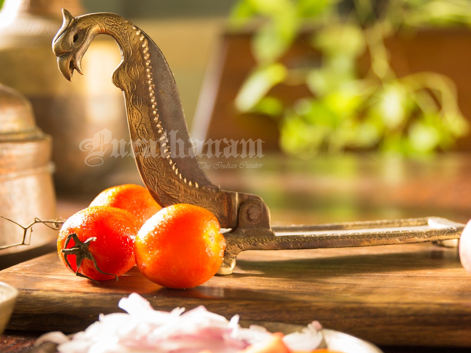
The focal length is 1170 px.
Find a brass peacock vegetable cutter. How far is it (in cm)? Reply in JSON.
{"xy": [188, 173], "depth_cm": 86.6}
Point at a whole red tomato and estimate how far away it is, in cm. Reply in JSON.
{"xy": [98, 242], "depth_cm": 80.6}
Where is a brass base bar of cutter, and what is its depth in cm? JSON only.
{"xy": [342, 236], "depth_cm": 88.5}
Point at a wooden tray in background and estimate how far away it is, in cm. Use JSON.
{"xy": [288, 292], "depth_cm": 79.1}
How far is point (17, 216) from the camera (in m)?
0.96
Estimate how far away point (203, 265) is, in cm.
79.0
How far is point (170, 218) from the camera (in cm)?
78.8
